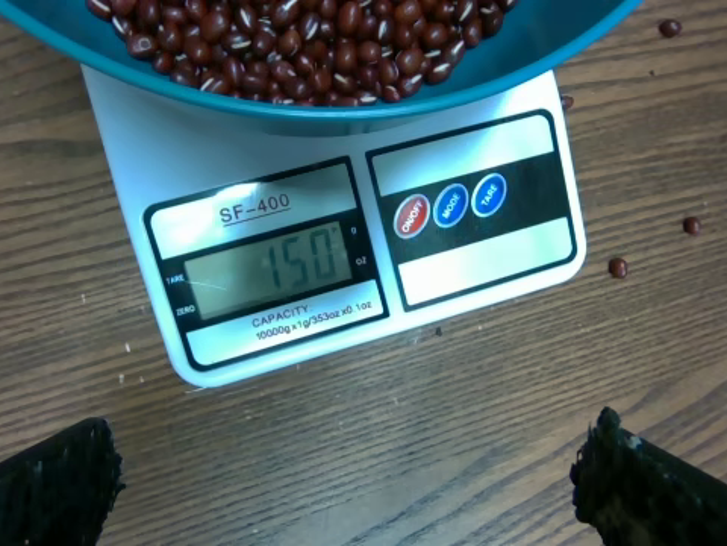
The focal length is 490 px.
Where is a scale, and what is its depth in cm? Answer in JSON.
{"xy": [318, 243], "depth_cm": 16.3}
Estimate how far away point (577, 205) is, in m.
0.177
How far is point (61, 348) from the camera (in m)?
0.169
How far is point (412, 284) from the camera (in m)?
0.170
